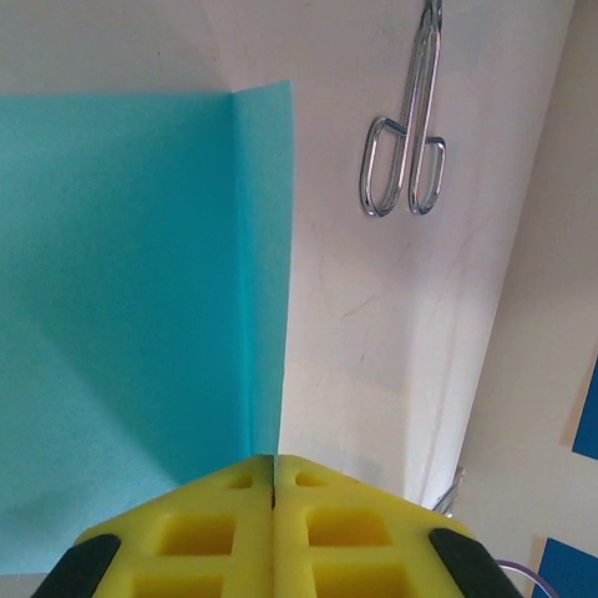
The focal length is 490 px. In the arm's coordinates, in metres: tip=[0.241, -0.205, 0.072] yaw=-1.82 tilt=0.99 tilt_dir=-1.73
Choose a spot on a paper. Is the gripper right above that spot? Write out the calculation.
Paper: at (81, 249)
Going straight down, the gripper lands at: (82, 392)
Error right in the picture ~ 0.006 m
Error up in the picture ~ 0.037 m
Picture right, in the arm's axes = (cos(yaw), sin(yaw)) = (cos(-1.82), sin(-1.82)) = (-0.247, -0.969)
Picture up, in the arm's axes = (-sin(yaw), cos(yaw)) = (0.969, -0.247)
Move = error right * picture right + error up * picture up = 0.006 * (-0.247, -0.969) + 0.037 * (0.969, -0.247) = (0.034, -0.015) m
Target = tip + move = (0.241, -0.205) + (0.034, -0.015) = (0.275, -0.220) m
Length of the move = sqrt(0.034**2 + (-0.015)**2) = 0.037 m
Lined up (within 0.02 m)? 0.037 >= 0.02, so no
